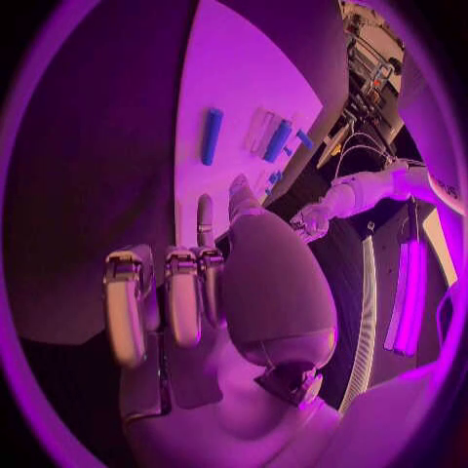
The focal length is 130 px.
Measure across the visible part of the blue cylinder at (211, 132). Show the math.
Actual span ≈ 4.8 cm
Edges: (205, 164), (216, 109)
Span in pixels = √((216 - 205)² + (164 - 109)²) = 56 px
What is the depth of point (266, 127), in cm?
16.0
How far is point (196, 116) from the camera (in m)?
0.100
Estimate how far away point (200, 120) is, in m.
0.106
